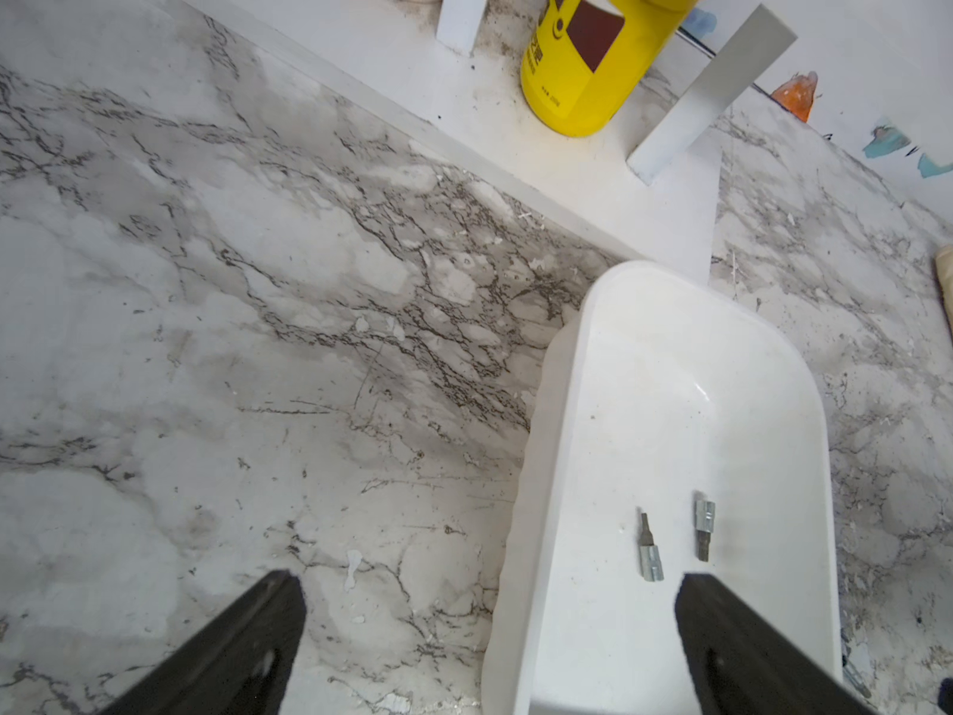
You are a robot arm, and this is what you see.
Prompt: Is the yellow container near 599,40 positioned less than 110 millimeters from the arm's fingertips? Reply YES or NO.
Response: NO

